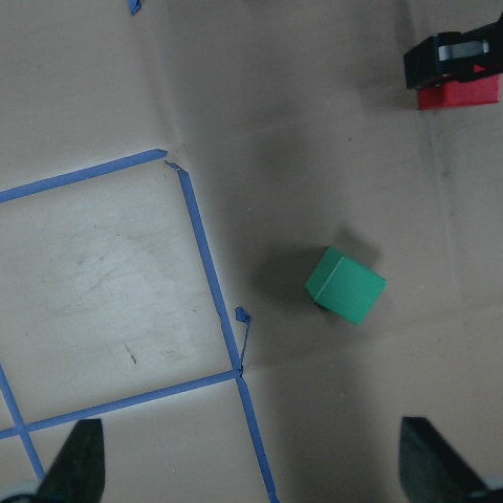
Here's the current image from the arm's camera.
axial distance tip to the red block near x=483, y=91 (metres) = 0.264
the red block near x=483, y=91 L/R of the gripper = right
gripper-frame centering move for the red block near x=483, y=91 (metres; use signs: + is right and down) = (0.207, -0.163)
